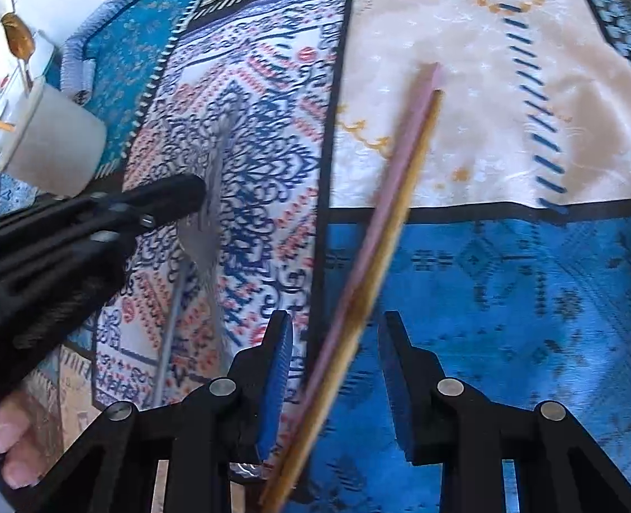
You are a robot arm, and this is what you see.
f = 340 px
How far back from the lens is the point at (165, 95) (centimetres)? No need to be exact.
24 centimetres
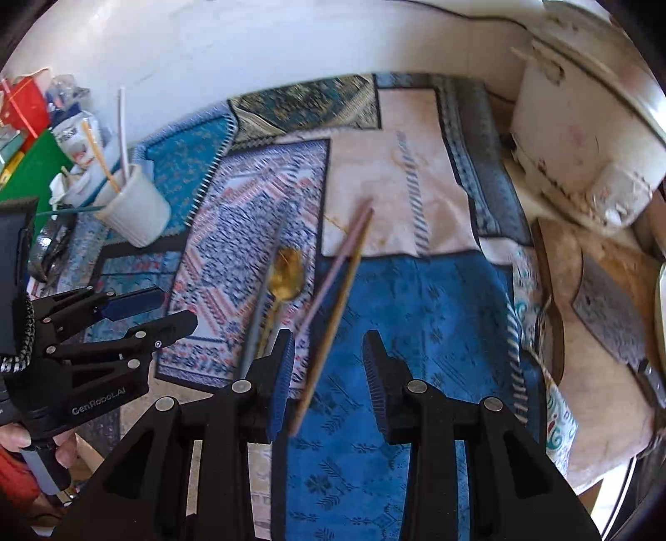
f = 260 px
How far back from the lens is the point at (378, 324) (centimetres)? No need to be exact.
21 centimetres
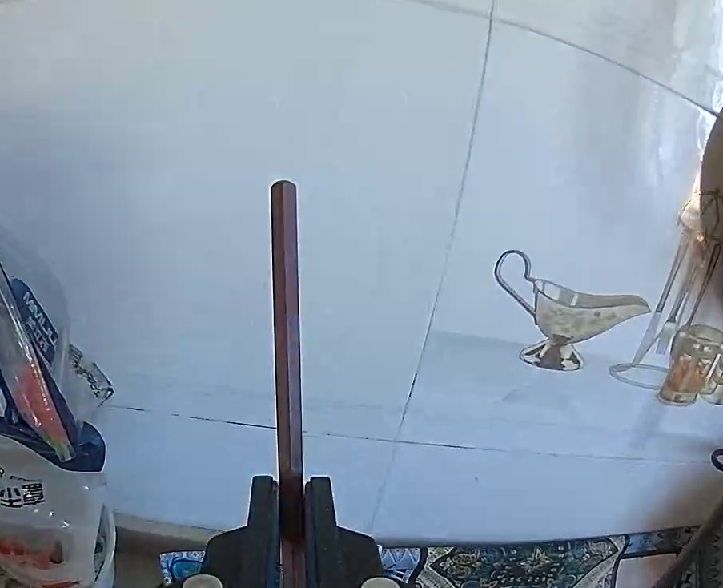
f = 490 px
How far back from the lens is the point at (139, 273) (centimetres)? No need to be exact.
29 centimetres
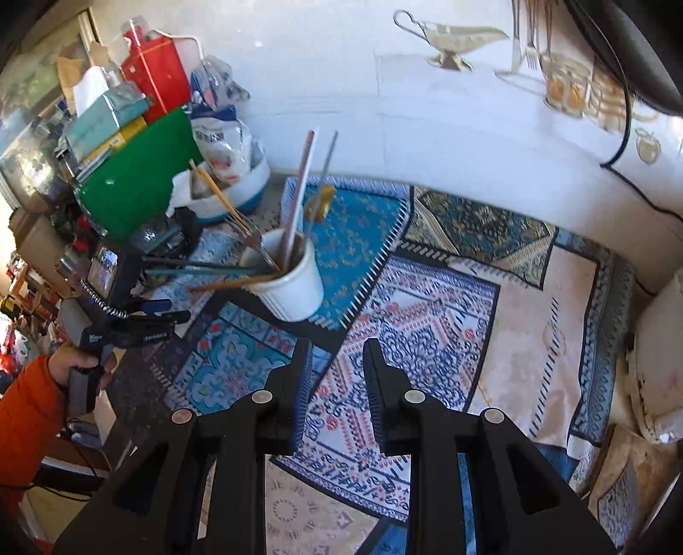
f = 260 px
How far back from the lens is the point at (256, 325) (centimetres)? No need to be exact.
36 centimetres
